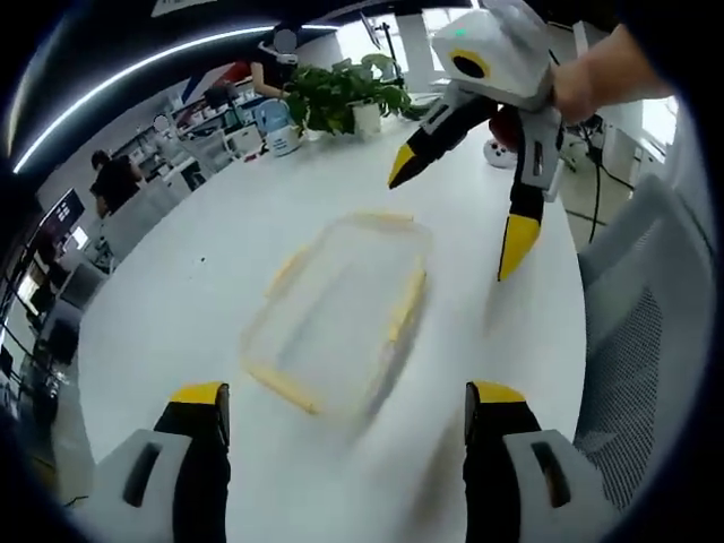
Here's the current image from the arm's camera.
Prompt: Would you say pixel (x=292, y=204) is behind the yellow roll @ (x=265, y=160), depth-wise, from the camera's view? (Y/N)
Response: I don't see a yellow roll.

